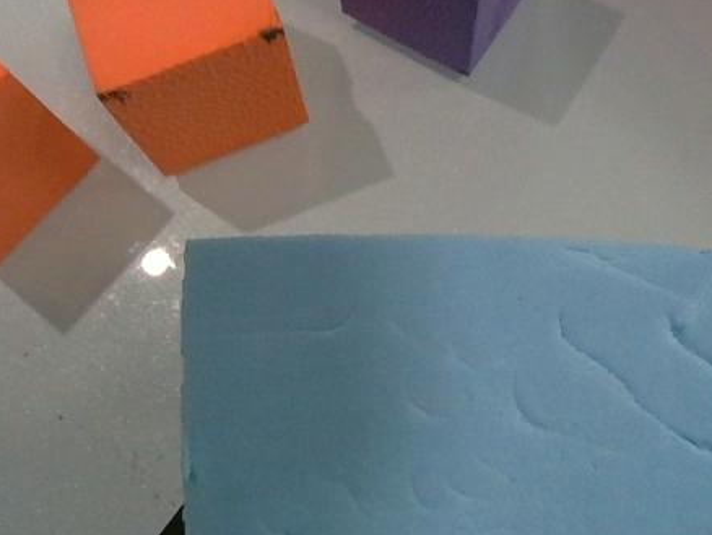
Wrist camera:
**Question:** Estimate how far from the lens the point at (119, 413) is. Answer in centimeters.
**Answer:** Looks like 22.5 centimeters.

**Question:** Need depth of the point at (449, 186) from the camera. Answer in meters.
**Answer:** Roughly 0.240 meters.

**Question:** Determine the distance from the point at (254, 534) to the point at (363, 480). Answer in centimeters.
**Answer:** The distance is about 1.2 centimeters.

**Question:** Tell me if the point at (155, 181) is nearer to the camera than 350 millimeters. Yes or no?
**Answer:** yes

